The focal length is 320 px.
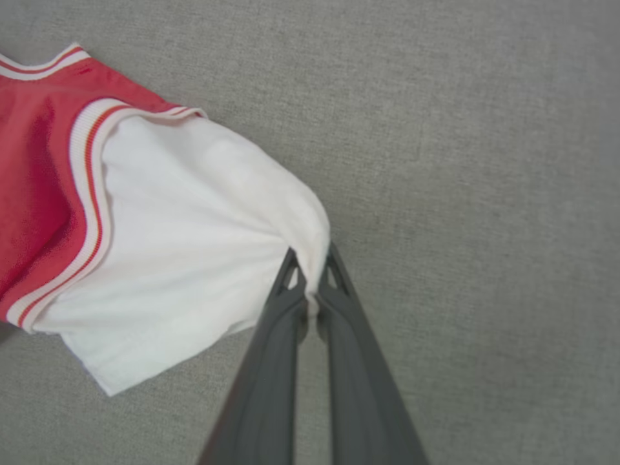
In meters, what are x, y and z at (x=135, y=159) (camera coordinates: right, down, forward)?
(-0.075, -0.031, 0.133)

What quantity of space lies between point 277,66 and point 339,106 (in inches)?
1.66

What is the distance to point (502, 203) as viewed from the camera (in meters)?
0.16

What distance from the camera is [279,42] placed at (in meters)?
0.18

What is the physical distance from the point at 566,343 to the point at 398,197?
11.1 cm

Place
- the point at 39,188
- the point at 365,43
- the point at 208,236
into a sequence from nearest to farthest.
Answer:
1. the point at 208,236
2. the point at 39,188
3. the point at 365,43

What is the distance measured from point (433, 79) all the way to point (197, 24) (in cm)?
14.0

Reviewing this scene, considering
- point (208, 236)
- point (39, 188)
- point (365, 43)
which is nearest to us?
point (208, 236)

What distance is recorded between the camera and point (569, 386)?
0.500 feet

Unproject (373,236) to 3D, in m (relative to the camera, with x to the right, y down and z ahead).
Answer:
(0.032, 0.002, 0.160)

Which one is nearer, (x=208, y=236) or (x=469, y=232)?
(x=208, y=236)

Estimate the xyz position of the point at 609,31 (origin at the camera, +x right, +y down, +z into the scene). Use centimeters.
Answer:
(17.8, -11.9, 17.5)

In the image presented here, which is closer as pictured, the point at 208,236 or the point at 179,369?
the point at 208,236

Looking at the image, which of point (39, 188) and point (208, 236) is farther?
point (39, 188)

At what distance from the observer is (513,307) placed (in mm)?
156

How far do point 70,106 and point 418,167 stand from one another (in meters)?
0.17

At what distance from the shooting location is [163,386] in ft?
0.53

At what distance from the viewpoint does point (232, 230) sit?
0.13 metres

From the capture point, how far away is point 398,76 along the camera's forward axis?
0.561 feet

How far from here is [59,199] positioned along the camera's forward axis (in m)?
0.16

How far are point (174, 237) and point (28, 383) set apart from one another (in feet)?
0.44

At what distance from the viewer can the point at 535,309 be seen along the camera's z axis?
0.16 m

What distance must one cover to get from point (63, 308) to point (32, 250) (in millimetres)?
37
